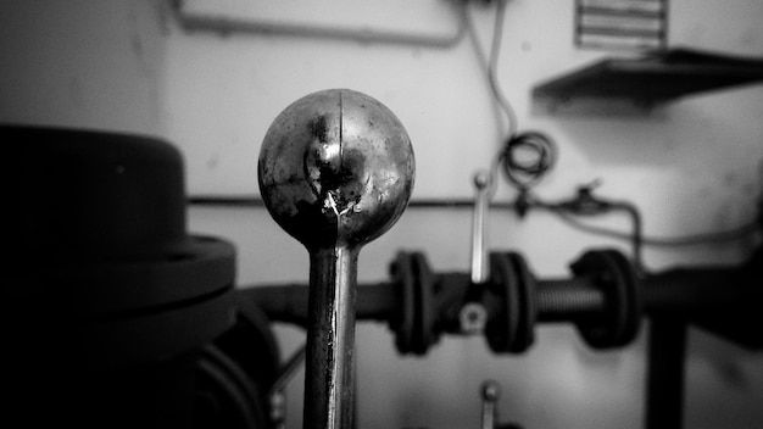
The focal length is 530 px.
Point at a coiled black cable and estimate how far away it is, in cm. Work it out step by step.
Position in the image: (527, 159)
Endpoints: (510, 183), (545, 134)
Apparent size = sqrt((545 - 510)^2 + (183 - 134)^2) = 60 px
Actual size: about 19.6 cm
Distance from the camera = focal length * actual size / apparent size = 530 * 19.6 / 60 = 173.1 cm
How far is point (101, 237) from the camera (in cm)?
66.2
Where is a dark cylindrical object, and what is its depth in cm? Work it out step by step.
Position in the image: (568, 299)
Endpoints: (535, 301), (603, 296)
Apparent size = sqrt((603 - 535)^2 + (301 - 296)^2) = 68 px
Actual size: about 15.9 cm
Distance from the camera = focal length * actual size / apparent size = 530 * 15.9 / 68 = 123.9 cm
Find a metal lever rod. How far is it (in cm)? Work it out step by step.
Position in the image: (480, 228)
Endpoints: (478, 283), (482, 171)
Apparent size = sqrt((482 - 478)^2 + (283 - 171)^2) = 112 px
Actual size: about 21.8 cm
Distance from the camera = focal length * actual size / apparent size = 530 * 21.8 / 112 = 103.2 cm
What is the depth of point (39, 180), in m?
0.633
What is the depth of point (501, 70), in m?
1.704
